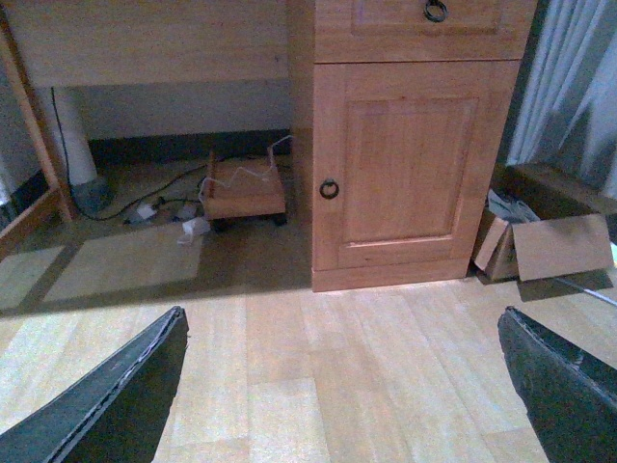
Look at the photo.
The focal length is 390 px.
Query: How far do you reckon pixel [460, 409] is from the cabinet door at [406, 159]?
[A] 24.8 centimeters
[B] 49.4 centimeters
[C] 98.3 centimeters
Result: [B]
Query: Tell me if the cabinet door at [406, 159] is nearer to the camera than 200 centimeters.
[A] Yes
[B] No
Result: [A]
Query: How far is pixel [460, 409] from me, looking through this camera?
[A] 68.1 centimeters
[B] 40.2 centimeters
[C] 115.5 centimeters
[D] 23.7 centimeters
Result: [A]
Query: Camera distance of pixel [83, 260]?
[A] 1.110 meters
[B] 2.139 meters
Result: [A]
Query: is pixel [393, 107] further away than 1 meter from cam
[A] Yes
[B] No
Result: [B]
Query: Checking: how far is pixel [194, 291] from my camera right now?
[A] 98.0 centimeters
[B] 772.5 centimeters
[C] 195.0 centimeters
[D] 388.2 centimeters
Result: [A]
